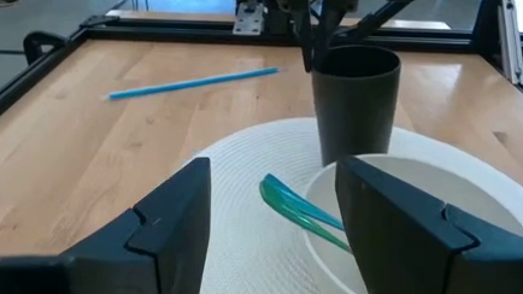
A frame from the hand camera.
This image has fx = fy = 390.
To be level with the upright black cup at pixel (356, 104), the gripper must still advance 0.216 meters.
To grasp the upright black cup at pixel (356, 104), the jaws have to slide right.
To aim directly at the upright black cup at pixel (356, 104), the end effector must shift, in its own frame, down.
